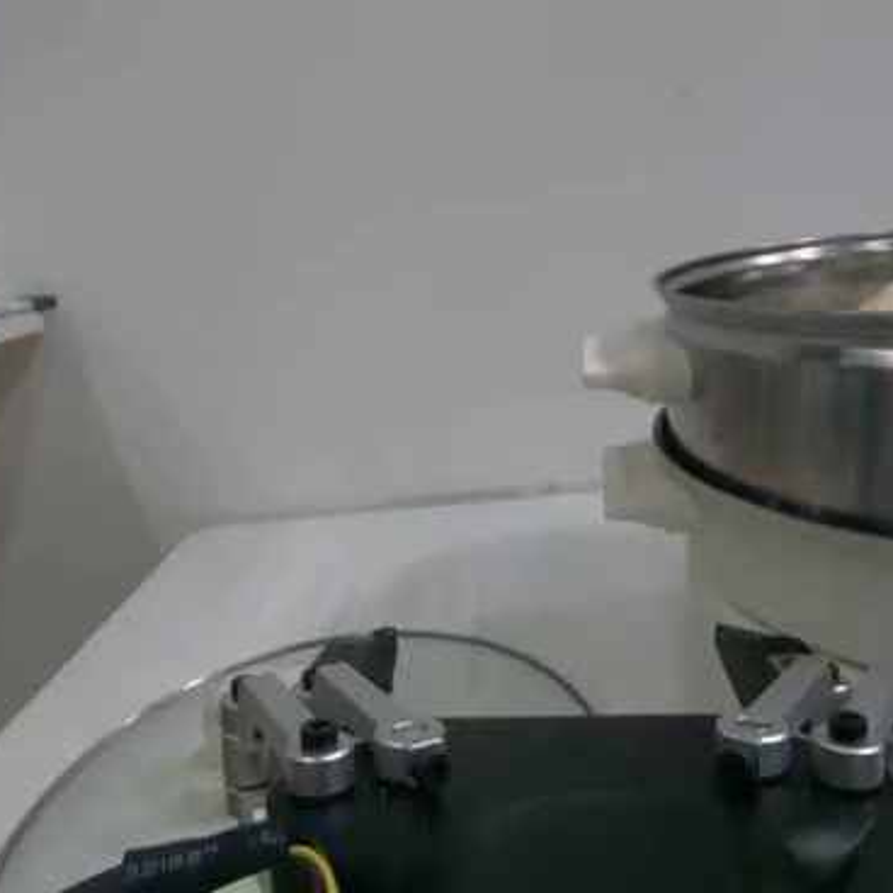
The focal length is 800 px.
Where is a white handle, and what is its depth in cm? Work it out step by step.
Pixel: (636, 360)
Edges: (583, 360), (690, 360)
Size in pixels = 690 - 583 = 107 px
Actual size: about 4.8 cm
Depth = focal length * actual size / size in pixels = 800 * 4.8 / 107 = 35.9 cm
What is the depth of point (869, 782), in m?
0.145
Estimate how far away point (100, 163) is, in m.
0.651
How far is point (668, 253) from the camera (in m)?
0.664
